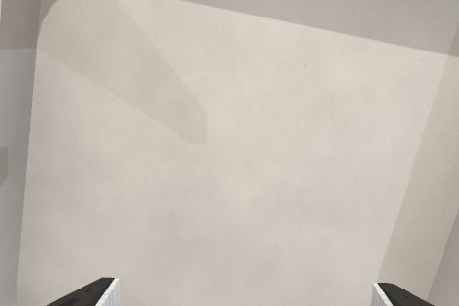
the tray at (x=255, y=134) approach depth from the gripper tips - 4.9 centimeters
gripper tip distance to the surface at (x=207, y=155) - 6.3 centimeters
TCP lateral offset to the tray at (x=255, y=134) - Right: 0.4 centimeters
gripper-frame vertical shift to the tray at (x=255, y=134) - Up: 4.5 centimeters
